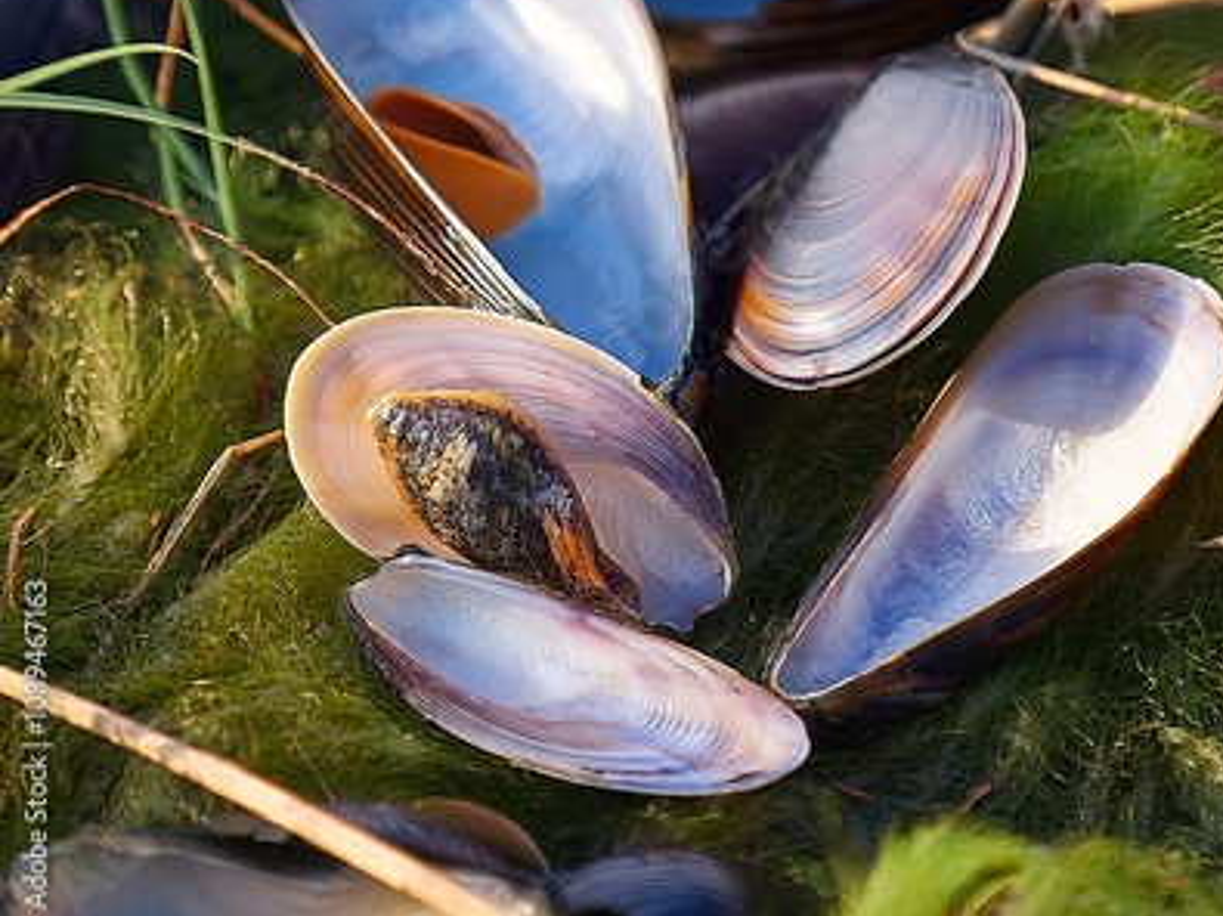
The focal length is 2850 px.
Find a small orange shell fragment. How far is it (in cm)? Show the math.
Location: (462, 156)
Endpoints: (379, 91), (530, 211)
Size in the image = sqrt((530 - 379)^2 + (211 - 91)^2) = 193 px
Actual size ≈ 2.0 cm
Distance from the camera = focal length * actual size / size in the image = 2850 * 2.0 / 193 = 29.5 cm
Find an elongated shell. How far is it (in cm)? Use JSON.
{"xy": [537, 82], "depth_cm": 29.9}
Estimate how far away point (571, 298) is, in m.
0.280
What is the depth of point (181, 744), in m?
0.238
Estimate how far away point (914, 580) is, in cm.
25.2
